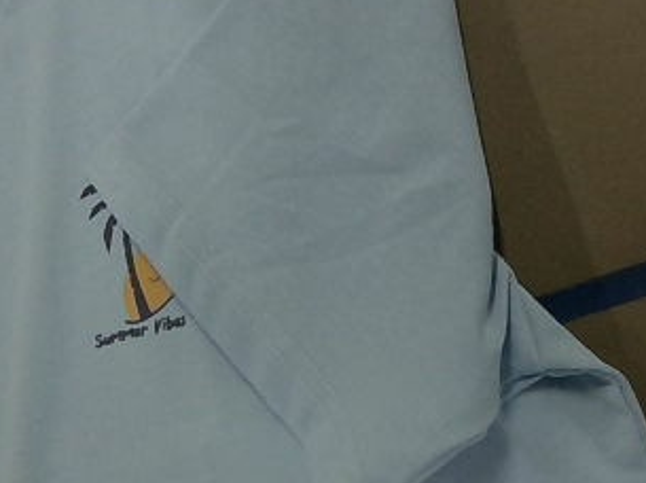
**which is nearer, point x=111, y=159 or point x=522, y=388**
Point x=522, y=388.

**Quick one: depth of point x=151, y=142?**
14.5 inches.

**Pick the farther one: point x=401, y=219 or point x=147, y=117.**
Point x=147, y=117.

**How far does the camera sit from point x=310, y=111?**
13.5 inches.

